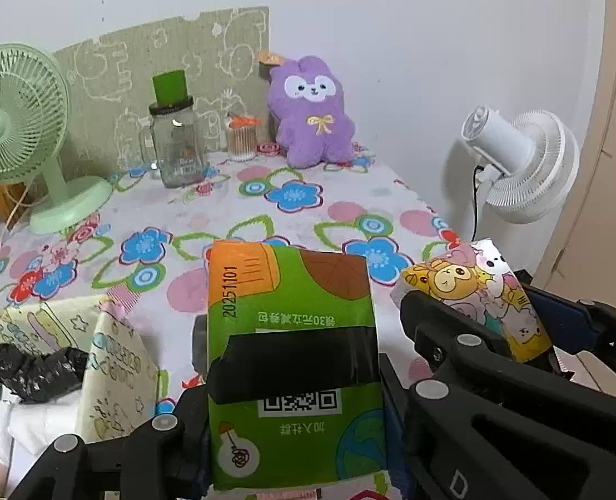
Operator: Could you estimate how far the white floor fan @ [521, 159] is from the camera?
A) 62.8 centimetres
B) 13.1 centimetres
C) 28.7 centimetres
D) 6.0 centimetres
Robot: A
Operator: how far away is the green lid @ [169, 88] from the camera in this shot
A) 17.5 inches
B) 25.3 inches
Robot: A
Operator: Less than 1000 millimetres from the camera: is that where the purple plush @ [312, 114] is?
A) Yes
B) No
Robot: A
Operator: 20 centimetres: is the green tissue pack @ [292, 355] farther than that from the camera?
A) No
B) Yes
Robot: A
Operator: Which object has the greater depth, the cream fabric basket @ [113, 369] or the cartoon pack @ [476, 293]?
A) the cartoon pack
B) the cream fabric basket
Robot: B
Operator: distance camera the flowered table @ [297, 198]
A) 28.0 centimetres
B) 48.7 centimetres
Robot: B
